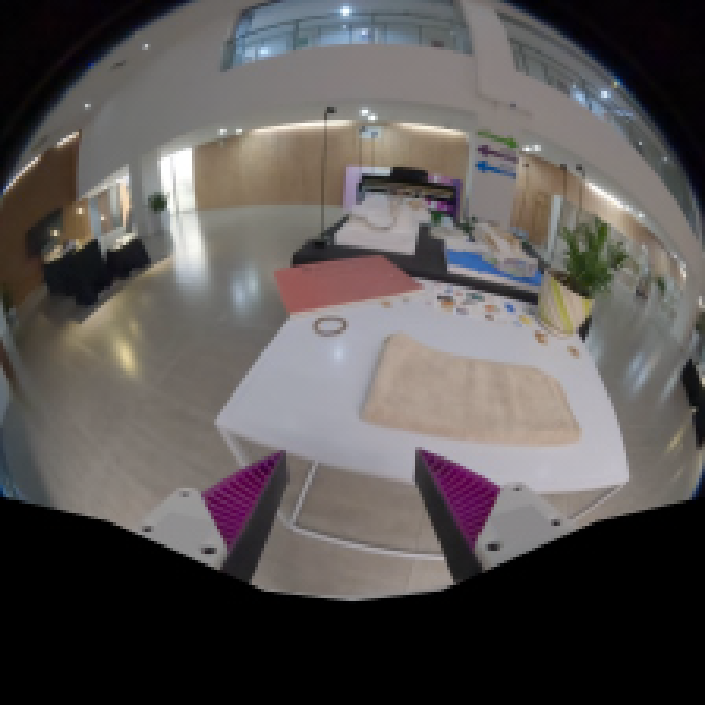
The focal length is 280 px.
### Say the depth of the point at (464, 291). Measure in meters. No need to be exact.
0.76 m

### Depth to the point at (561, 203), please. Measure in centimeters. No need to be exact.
369 cm

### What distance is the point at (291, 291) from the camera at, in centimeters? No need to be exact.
70 cm

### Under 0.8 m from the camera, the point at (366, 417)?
yes

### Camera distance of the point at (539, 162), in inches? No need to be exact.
137 in

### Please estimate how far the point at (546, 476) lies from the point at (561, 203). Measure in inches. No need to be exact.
242 in

